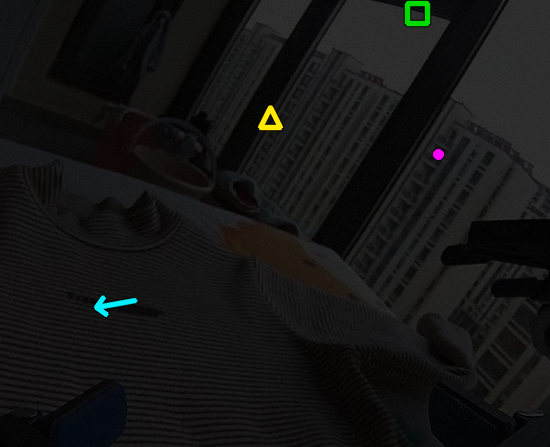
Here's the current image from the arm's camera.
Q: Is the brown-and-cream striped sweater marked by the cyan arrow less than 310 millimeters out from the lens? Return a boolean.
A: true
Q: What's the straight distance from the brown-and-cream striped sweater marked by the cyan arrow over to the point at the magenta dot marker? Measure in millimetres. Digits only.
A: 1117
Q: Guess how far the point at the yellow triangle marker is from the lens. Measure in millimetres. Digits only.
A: 1786
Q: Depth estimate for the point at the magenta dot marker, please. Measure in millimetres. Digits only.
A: 1194
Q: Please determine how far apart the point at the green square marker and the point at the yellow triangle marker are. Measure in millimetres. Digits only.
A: 680
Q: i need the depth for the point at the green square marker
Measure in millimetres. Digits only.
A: 1379
